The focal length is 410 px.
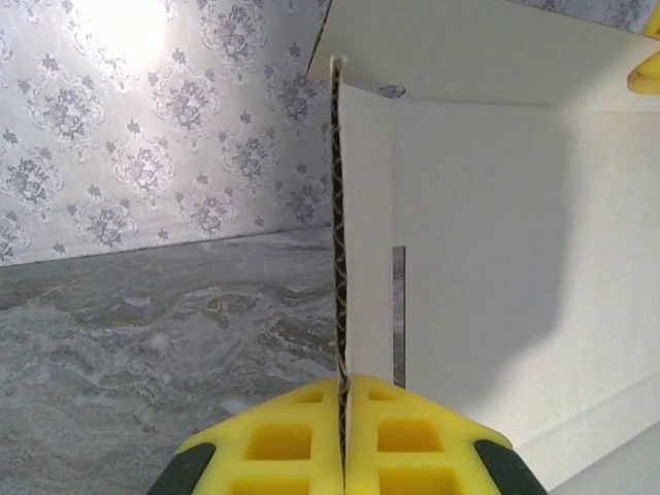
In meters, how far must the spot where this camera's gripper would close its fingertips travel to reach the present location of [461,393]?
0.069

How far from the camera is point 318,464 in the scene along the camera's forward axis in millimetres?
58

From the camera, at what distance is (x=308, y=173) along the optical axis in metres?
0.494

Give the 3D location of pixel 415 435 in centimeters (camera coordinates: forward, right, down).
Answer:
(7.0, 1.4, 3.3)

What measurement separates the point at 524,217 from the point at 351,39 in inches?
3.77

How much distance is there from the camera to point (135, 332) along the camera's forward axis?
0.367 metres

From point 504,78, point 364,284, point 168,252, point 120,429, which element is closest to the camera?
point 364,284

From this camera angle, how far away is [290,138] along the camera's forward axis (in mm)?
467

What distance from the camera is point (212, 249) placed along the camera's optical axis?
487mm

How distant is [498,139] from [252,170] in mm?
375

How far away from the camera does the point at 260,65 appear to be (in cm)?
42.0

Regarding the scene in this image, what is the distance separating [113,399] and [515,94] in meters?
0.331

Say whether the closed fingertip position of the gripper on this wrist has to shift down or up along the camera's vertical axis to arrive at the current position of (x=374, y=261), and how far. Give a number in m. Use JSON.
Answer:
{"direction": "up", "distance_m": 0.032}

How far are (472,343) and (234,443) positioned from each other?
0.104 meters

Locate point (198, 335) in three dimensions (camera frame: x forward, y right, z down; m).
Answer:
(0.363, -0.123, 0.079)

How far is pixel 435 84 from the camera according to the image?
11.5cm

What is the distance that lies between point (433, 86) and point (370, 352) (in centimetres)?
7.7

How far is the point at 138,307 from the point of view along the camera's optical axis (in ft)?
1.302

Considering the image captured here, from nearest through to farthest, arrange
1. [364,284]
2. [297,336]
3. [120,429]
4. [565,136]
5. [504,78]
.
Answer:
[364,284]
[504,78]
[565,136]
[120,429]
[297,336]

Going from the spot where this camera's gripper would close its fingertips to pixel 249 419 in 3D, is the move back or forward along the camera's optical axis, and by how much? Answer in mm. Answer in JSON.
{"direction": "back", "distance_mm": 22}

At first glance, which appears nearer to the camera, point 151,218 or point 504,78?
point 504,78

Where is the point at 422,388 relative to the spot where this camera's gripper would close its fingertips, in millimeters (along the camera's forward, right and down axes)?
(38, 27, 10)

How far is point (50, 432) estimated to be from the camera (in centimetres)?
28.3

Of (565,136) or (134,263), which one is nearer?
(565,136)

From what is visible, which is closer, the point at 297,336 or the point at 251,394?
the point at 251,394

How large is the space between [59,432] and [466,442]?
324mm

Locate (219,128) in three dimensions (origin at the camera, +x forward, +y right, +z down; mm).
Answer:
(442, -127, -131)
